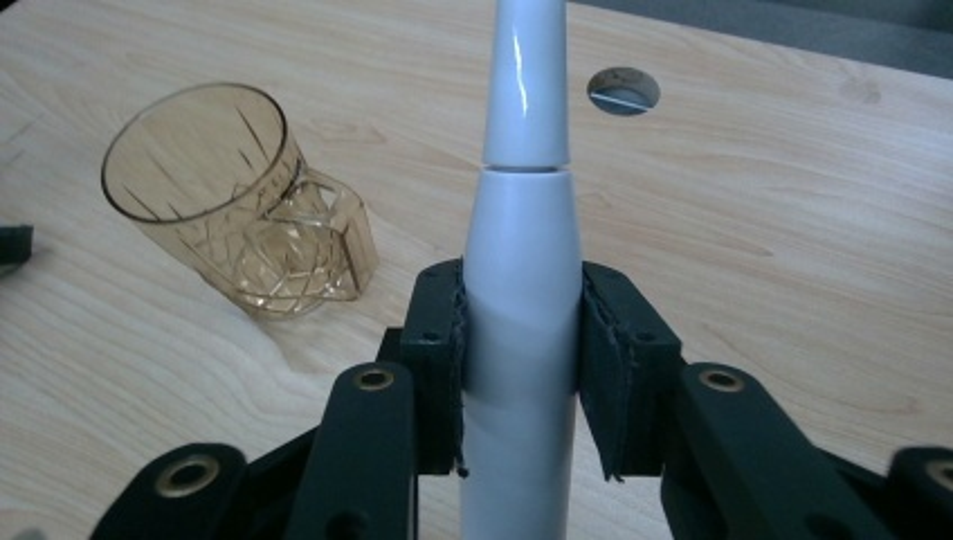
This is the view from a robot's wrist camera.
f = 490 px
Does the toothbrush near <522, 304> fall short of being as close to the camera as the mug near <230, 203>? No
When the wrist drifts left in the image from above the mug near <230, 203>, is it going toward or away from the toothbrush near <522, 304>? Away from
If you cut out the toothbrush near <522, 304> and the mug near <230, 203> and pasted them in a row reversing their left-to-right order, which would be leftmost, the toothbrush near <522, 304> or the mug near <230, 203>? The toothbrush
Sorting the mug near <230, 203> and the toothbrush near <522, 304> by pixel row counted from the top, largest first, which ends up first in the list: the mug near <230, 203> or the toothbrush near <522, 304>? The toothbrush
